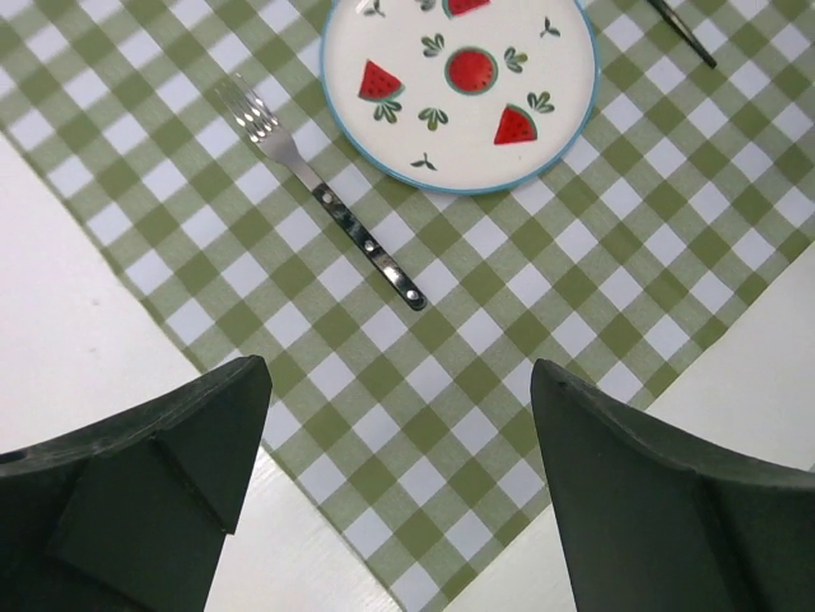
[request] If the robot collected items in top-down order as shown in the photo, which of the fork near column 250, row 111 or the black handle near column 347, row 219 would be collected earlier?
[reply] The fork
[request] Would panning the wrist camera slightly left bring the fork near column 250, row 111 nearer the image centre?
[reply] Yes
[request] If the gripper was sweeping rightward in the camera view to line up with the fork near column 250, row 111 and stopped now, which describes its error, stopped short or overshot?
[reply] Overshot
